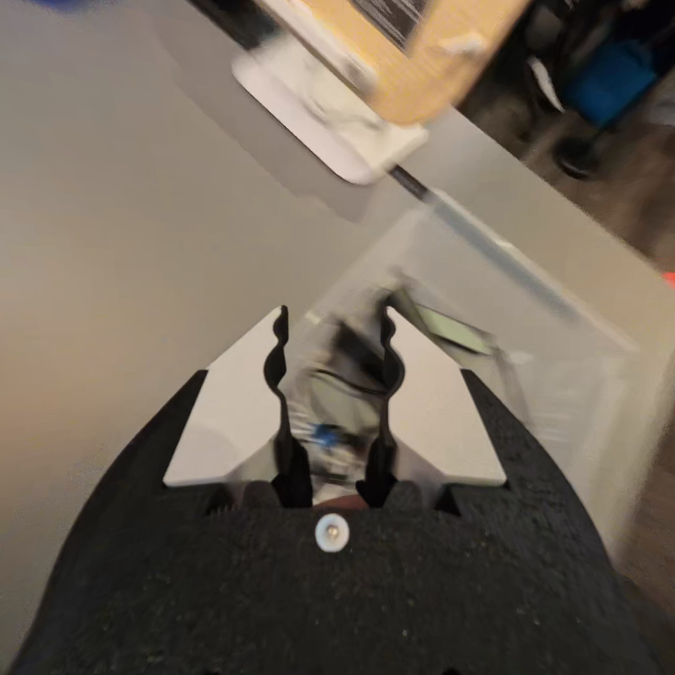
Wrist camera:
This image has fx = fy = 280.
[request] Compute the depth difference, pixel (563, 148) minus pixel (596, 385).
[reply] 108 cm.
[request] Compute the depth difference, pixel (321, 158) minus pixel (313, 558).
[reply] 31 cm.
[request] What's the depth to pixel (541, 246)?
[reply] 38 cm.
[request] What is the distance between the camera and pixel (581, 468)?
[reply] 30 cm.
[request] Give me the depth of pixel (368, 195).
[reply] 36 cm.
